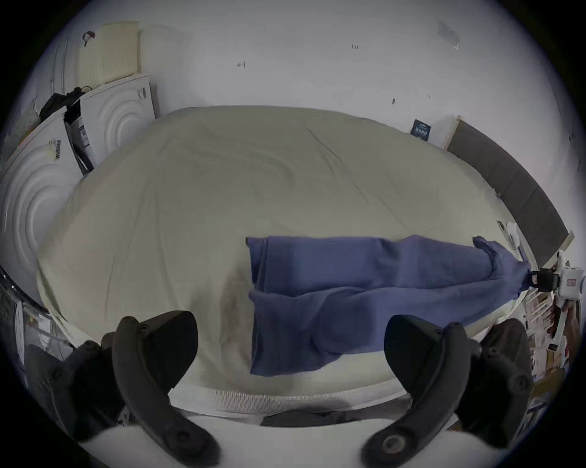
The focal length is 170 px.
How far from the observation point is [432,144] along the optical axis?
86.9 centimetres

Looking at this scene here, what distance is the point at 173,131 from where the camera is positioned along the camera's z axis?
458 mm

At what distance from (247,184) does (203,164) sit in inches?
5.02

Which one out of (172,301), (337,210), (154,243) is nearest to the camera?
(172,301)

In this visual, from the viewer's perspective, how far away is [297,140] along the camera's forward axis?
411 millimetres

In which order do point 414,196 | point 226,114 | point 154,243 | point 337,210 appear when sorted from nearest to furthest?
point 154,243 < point 337,210 < point 414,196 < point 226,114

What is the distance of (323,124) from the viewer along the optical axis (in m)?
0.568

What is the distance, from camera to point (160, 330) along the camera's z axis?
47mm

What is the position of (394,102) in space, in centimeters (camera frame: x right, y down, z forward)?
(67.4, -88.1, 80.0)

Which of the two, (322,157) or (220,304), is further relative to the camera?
(322,157)

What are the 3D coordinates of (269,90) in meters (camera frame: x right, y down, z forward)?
(-0.141, -0.861, 0.795)

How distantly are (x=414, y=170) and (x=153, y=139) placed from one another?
0.874 meters

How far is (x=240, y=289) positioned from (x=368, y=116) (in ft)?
4.060

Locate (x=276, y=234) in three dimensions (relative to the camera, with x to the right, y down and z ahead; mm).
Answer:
(-21, -1, 216)

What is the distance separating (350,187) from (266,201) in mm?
156

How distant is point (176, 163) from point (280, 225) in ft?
0.959

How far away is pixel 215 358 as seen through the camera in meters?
0.124

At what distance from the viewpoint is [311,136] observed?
44.5 cm

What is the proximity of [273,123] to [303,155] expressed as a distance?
0.272m

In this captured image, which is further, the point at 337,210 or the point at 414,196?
the point at 414,196

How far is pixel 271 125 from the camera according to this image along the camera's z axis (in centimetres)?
48.5

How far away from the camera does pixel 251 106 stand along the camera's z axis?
2.586 ft
